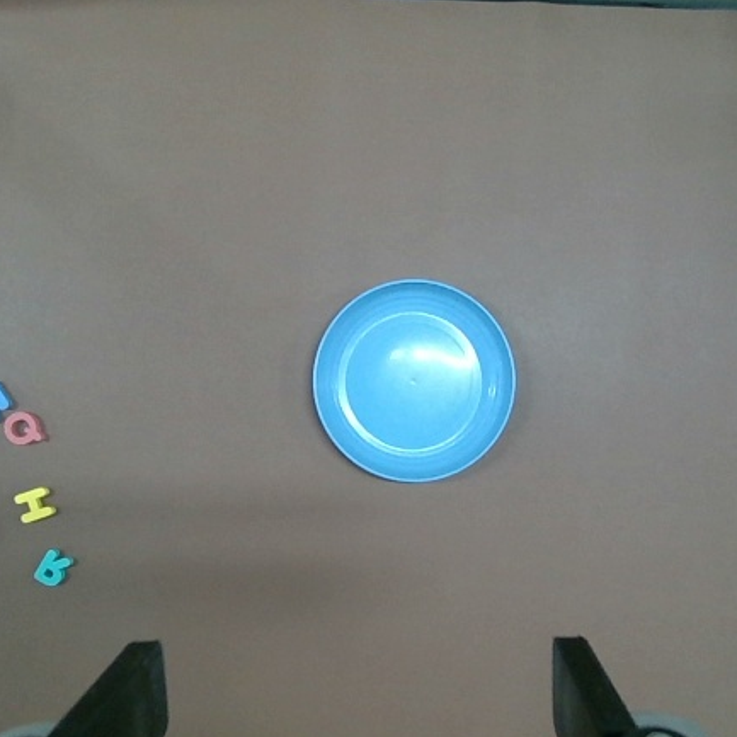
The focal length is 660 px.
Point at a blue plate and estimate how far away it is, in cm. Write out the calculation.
Location: (412, 370)
Endpoints: (414, 279), (414, 480)
Span in the image = 480 - 279 = 201 px
Real span ≈ 19.7 cm
Depth = focal length × real span / span in the image = 660 × 19.7 / 201 = 64.7 cm
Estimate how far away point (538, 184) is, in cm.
66.6
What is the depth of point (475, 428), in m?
0.657
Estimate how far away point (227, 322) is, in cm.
66.4
